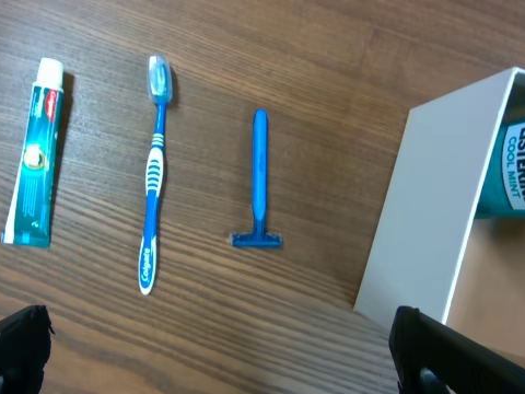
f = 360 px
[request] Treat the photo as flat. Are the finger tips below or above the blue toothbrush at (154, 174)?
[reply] Below.
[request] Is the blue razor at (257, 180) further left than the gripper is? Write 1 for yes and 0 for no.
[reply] 0
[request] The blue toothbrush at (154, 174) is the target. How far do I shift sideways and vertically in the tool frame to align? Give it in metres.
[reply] Left by 0.053 m / down by 0.035 m.
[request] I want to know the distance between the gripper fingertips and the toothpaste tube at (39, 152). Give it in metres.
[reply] 0.231 m.
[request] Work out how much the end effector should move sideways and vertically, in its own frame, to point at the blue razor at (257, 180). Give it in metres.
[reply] Right by 0.029 m / down by 0.042 m.
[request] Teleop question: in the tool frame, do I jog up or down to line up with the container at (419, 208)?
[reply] Down.
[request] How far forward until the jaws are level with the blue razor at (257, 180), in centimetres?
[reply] 19.5 cm.
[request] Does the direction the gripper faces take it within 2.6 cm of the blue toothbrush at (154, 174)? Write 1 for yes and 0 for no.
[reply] 0
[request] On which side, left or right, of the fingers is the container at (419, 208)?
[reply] Right.
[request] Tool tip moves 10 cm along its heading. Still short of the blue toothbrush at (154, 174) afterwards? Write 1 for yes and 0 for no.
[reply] 1
